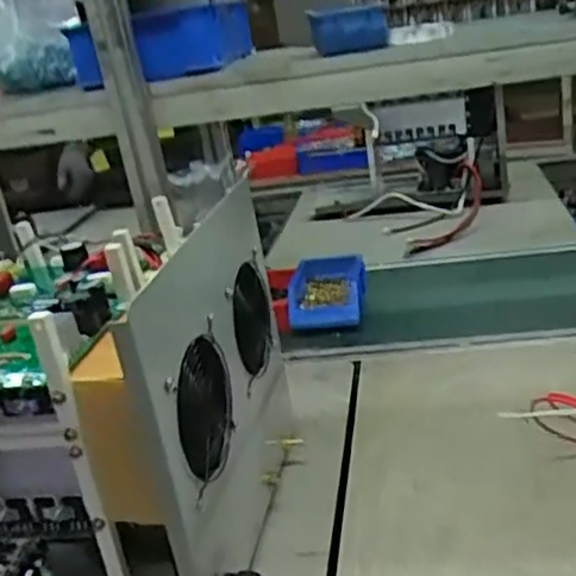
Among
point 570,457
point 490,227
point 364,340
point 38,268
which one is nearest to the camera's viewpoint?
point 570,457

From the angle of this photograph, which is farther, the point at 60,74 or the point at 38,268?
the point at 60,74

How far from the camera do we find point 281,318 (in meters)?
1.114

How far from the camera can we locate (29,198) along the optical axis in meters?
2.047

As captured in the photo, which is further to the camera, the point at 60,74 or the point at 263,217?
the point at 263,217

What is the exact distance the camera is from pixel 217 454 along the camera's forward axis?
587 millimetres

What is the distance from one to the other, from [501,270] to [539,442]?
1.770 feet

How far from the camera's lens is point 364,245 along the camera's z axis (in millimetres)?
1585

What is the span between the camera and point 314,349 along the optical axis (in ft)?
3.532

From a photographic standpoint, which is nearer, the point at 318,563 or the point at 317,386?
the point at 318,563

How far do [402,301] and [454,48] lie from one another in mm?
421

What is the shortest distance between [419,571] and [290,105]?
2.005 feet

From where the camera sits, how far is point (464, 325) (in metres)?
1.113

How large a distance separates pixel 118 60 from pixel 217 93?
12.3 cm

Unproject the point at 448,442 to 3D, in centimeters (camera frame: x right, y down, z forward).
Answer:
(17.5, 16.8, 80.6)

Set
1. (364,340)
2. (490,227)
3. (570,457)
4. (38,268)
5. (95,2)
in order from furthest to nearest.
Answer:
(490,227) > (364,340) > (95,2) > (38,268) > (570,457)

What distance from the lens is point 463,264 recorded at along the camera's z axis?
1300mm

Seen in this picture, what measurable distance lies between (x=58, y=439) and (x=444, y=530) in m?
0.355

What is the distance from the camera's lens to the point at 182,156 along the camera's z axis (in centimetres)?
124.8

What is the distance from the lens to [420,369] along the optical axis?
38.01 inches

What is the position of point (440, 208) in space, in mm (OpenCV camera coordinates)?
(323, -167, 1554)

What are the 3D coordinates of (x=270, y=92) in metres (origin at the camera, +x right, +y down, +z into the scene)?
(-0.022, -0.251, 0.955)

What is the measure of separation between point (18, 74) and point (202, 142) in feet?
0.953
